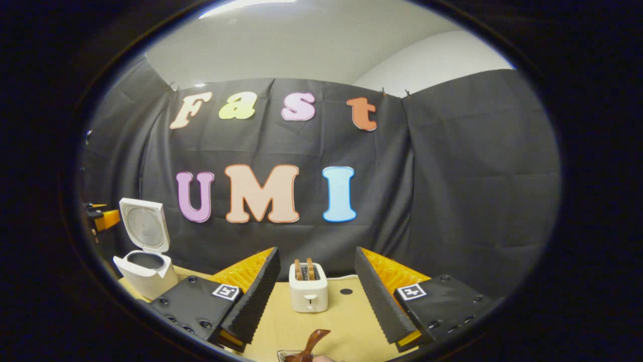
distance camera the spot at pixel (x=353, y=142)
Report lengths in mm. 875 millimetres
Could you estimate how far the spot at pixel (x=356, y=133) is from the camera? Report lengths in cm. 88.8 centimetres
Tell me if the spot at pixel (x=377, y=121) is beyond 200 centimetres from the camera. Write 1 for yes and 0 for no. 0
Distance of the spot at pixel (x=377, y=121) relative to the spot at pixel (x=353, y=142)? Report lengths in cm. 26.6 centimetres
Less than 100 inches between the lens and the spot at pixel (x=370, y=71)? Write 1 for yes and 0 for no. 1
